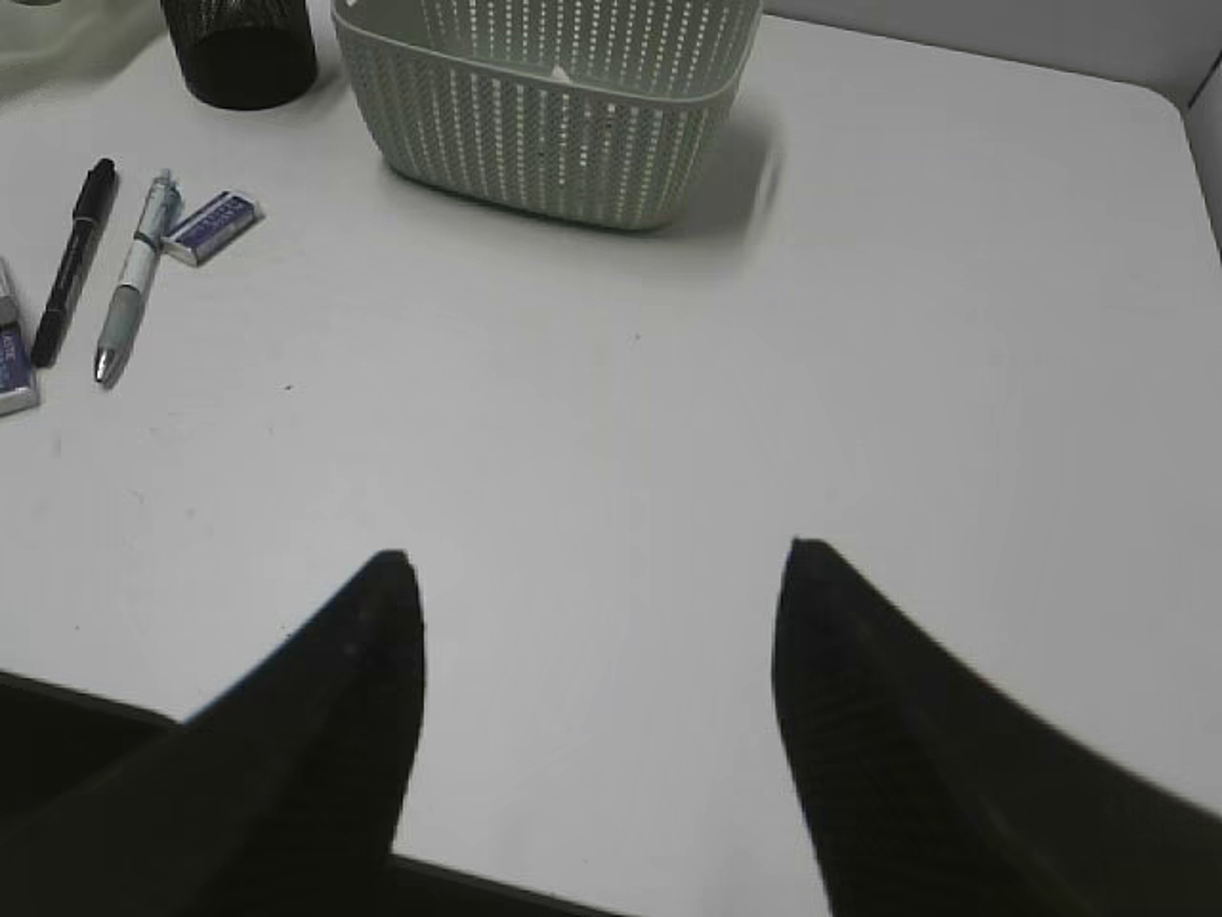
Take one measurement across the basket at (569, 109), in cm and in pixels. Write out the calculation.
Actual size ≈ 18.6 cm
Edges: (363, 114), (726, 114)
Size in pixels = 726 - 363 = 363 px
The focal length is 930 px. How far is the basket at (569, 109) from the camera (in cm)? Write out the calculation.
Distance = focal length × actual size / size in pixels = 930 × 18.6 / 363 = 47.7 cm
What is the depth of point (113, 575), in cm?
36.1
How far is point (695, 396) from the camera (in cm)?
43.8
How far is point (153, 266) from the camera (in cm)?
46.3
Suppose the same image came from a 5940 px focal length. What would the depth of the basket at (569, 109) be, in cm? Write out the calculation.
Distance = focal length × actual size / size in pixels = 5940 × 18.6 / 363 = 304.4 cm
